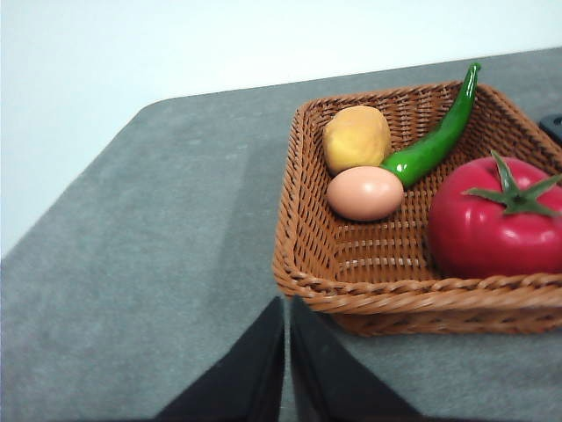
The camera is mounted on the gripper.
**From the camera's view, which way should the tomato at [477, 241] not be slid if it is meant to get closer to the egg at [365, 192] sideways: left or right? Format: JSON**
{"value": "right"}

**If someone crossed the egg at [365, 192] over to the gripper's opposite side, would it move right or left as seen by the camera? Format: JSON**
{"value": "left"}

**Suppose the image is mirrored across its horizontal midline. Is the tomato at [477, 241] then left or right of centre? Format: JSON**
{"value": "right"}

